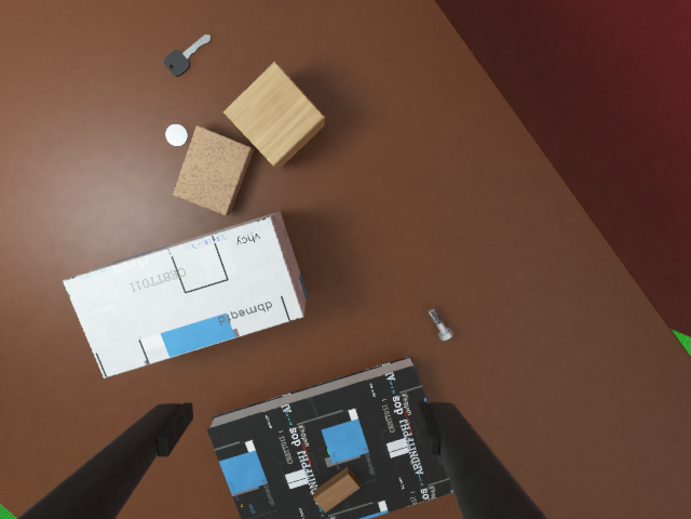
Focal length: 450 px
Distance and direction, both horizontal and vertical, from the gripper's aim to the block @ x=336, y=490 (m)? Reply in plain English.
Shift 0.001 m right and 0.246 m down.
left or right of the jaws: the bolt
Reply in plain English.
Right, judging by the image.
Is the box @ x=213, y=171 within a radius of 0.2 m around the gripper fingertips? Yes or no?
No.
